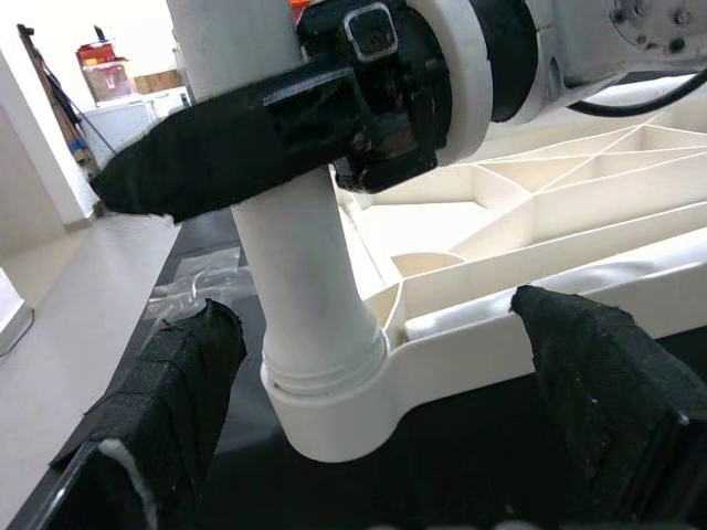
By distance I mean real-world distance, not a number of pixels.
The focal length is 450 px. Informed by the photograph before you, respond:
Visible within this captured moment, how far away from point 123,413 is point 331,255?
93 millimetres

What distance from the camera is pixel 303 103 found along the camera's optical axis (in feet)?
0.34

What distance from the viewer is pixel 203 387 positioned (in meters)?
0.08

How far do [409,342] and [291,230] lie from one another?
0.08 metres

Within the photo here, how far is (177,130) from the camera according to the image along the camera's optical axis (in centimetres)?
10.0

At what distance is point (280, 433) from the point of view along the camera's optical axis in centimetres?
21.7

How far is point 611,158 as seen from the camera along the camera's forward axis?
0.34 meters

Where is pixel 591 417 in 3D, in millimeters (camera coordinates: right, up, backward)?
(40, -25, -76)

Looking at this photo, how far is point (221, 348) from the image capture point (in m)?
0.09

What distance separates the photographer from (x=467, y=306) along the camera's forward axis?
0.20 m

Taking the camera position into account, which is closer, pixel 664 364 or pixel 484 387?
pixel 664 364

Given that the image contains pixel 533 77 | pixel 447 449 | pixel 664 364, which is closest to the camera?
pixel 664 364

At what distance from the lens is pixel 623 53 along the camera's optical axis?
0.470 ft

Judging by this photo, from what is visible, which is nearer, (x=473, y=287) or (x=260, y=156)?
(x=260, y=156)

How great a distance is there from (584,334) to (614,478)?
0.074 feet

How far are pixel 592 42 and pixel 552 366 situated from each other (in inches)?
4.48

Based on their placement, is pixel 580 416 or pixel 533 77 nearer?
pixel 580 416

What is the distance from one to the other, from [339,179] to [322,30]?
4.3 cm

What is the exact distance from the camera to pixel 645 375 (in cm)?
6.4

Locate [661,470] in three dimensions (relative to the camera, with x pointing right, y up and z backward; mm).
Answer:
(42, -28, -62)

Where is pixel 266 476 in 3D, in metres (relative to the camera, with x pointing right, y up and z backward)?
(-0.040, -0.094, -0.203)

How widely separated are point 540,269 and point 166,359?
0.20 m

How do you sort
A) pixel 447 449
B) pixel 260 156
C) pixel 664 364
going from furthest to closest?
pixel 447 449 → pixel 260 156 → pixel 664 364
